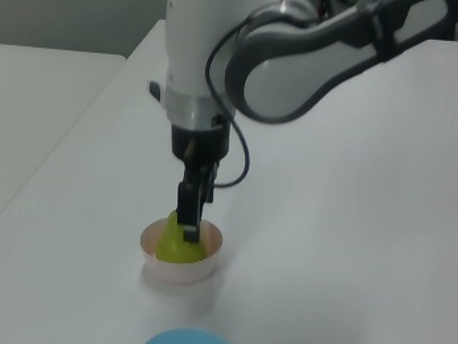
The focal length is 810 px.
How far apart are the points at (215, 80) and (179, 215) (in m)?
0.181
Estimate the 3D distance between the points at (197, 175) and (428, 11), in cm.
34.1
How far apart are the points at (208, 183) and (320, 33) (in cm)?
28.0
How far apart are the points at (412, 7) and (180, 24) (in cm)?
24.6
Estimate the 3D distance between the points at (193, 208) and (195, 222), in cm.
2.1
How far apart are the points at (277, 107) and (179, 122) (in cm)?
16.6
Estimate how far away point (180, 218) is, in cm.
102.9
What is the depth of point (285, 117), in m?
0.857
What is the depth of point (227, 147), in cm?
102.0
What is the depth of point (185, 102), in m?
0.958
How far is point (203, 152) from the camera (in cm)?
100.3
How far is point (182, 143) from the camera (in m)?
1.007
